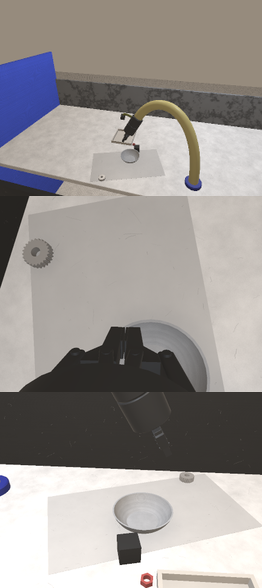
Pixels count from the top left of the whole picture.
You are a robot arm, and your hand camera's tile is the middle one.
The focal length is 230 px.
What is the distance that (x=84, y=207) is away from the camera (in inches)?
13.15

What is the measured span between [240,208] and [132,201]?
145mm

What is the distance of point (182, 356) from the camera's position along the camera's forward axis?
10.69 inches

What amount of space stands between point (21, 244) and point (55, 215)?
0.07 meters

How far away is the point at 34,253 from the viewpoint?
326mm

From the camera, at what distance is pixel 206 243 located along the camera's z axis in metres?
0.30

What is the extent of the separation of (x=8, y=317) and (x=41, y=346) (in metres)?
0.06

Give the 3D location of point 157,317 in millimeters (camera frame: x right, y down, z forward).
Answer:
(34, 30, 293)

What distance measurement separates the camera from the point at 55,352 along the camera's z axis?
0.30 m

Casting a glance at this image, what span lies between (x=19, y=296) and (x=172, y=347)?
22.1cm

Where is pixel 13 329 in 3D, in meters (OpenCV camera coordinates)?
(-0.160, 0.048, 0.316)

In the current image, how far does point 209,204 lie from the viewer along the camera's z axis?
0.31 meters

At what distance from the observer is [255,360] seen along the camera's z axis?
27.0cm

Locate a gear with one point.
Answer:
(33, 251)

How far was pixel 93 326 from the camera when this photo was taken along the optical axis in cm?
30.2
